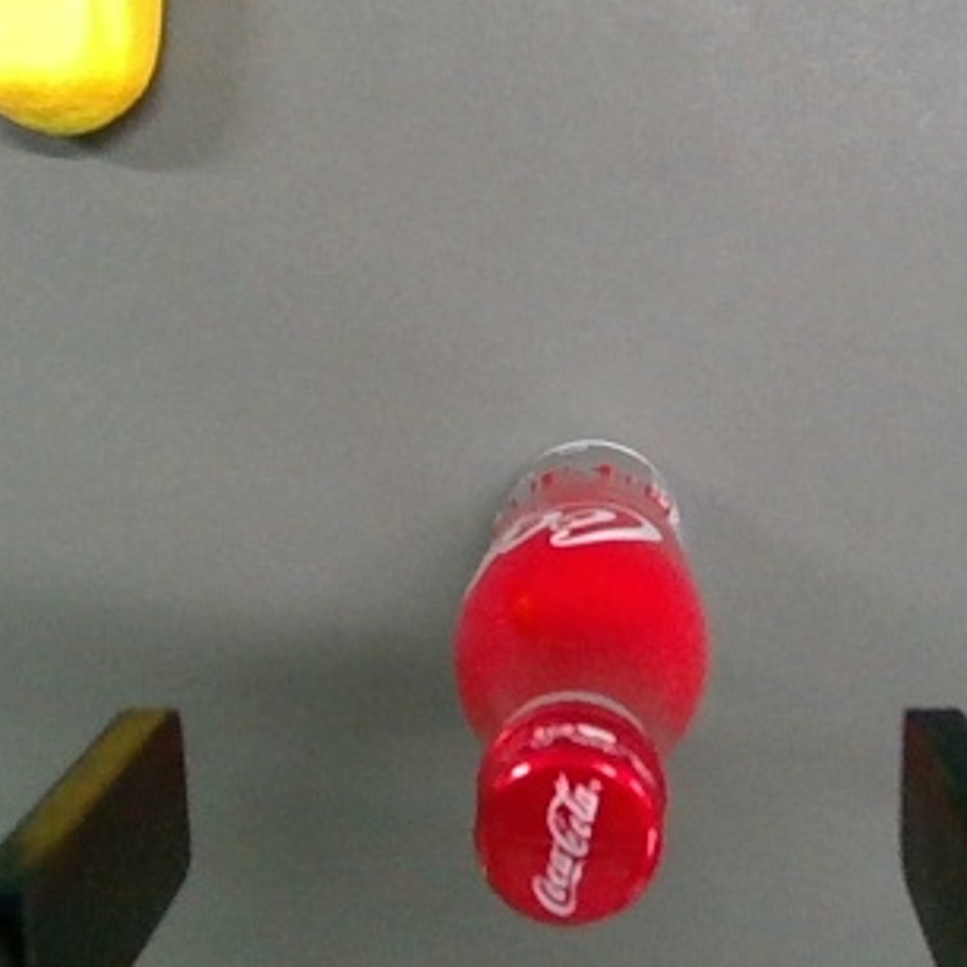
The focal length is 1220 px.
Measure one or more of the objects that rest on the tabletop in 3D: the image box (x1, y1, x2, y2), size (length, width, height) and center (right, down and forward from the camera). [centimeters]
red Coca-Cola bottle: [455, 442, 708, 926]; [4.4, 3.7, 18.6]; [2.1, 2.2, 25.9] cm

